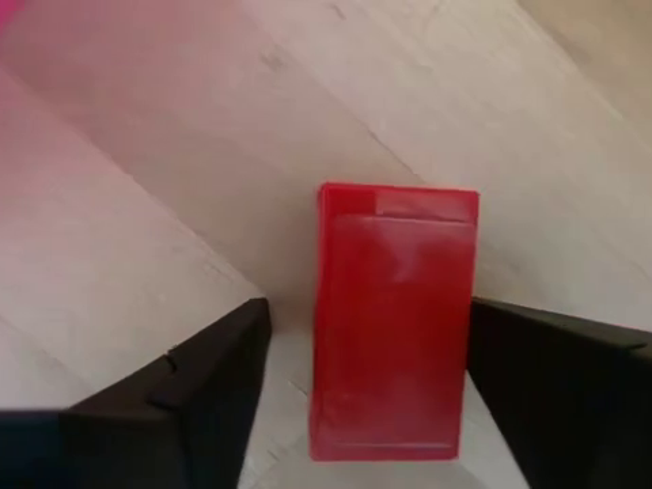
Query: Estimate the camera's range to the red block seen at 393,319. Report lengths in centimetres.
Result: It's about 9.3 cm away.
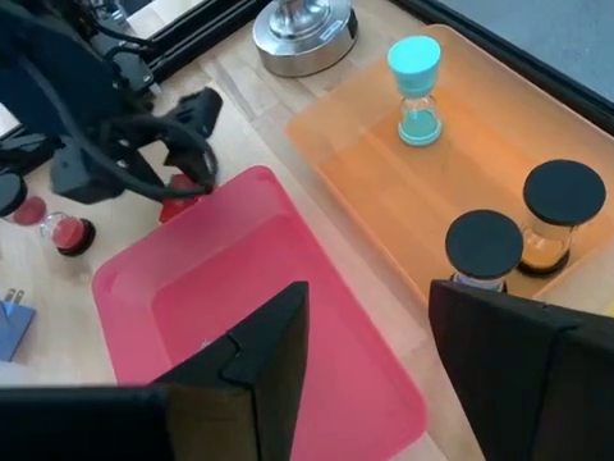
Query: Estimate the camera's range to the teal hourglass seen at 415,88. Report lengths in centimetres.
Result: It's about 34.8 cm away.
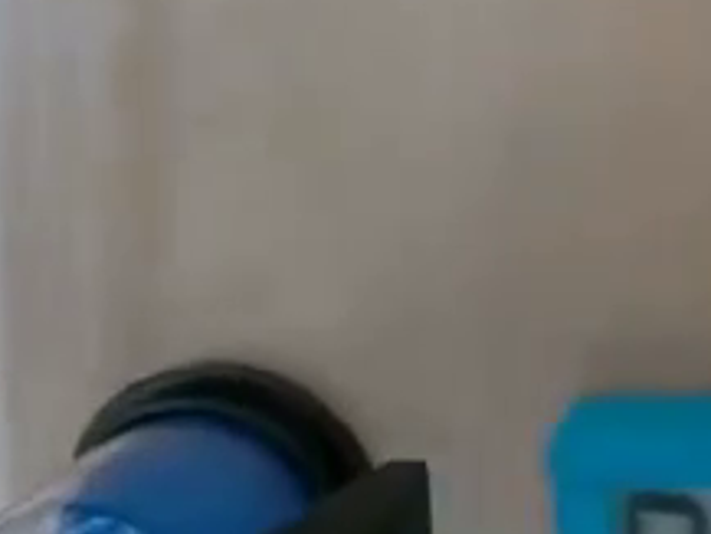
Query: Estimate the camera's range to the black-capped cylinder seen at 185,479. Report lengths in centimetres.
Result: It's about 13.2 cm away.
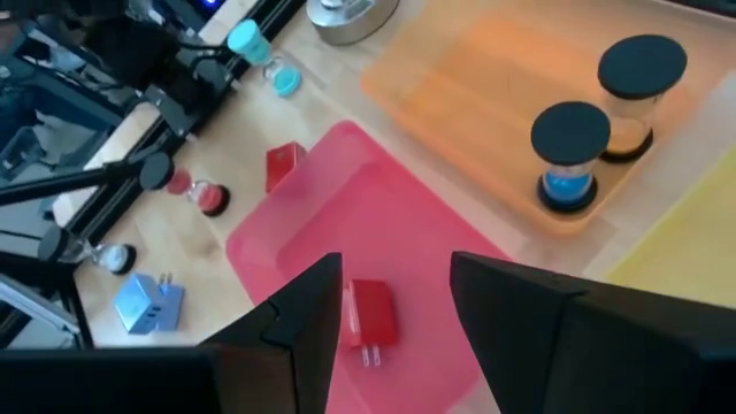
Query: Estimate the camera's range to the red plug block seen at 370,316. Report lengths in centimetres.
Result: It's about 32.0 cm away.
